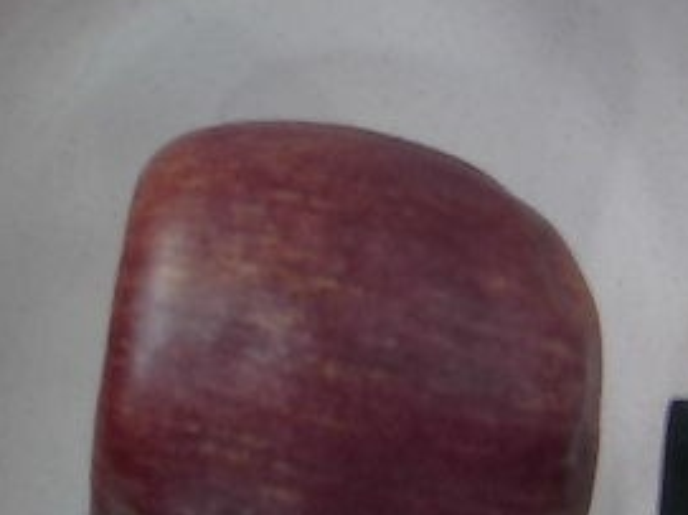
**Question:** Guess how far the surface at <430, 275> is from the lens.
**Answer:** 152 millimeters

**Question:** Is the surface at <39, 303> set back farther from the camera than the surface at <189, 376>?
**Answer:** yes

**Question:** The surface at <684, 298> is it farther from camera than the surface at <313, 412>?
**Answer:** yes

**Question:** Along the viewing direction, how far away is the surface at <158, 282>?
**Answer:** 151 millimeters

**Question:** Give me the depth of the surface at <435, 310>.
**Answer:** 150 millimeters

**Question:** Measure the surface at <435, 310> to the surface at <313, 412>, straight line.
**Answer:** 20 millimeters

